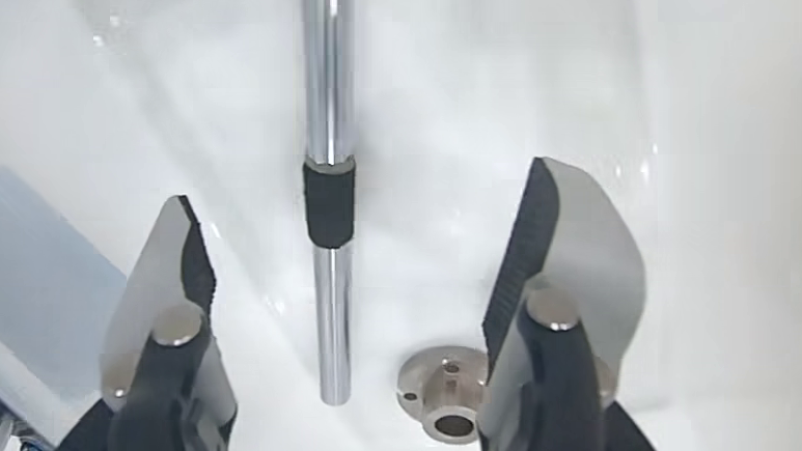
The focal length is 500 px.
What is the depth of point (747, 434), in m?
0.251
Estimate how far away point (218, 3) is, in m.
0.172
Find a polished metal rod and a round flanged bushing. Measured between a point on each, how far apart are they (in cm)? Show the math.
Polished metal rod: pixel (329, 38), depth ≈ 17.2 cm
Round flanged bushing: pixel (444, 402), depth ≈ 24.0 cm
Offset across the image ≈ 16.6 cm
Depth offset = 24.0 − 17.2 = 6.8 cm
Total distance = √(offset across the image² + depth offset²) = √(16.6² + 6.8²) = 17.9 cm
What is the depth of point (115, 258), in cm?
24.4
